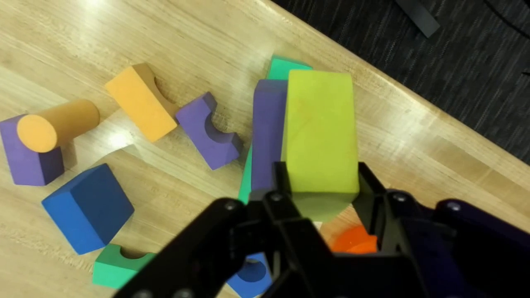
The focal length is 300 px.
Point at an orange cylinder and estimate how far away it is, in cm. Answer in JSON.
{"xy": [66, 121], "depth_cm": 30.9}
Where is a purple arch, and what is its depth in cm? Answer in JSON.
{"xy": [207, 132], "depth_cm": 32.8}
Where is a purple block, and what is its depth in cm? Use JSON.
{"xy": [266, 136], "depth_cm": 20.4}
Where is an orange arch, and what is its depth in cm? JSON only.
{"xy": [143, 104], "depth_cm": 31.7}
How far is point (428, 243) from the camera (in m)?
0.091
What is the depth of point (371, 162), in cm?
37.4
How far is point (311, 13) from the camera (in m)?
1.238
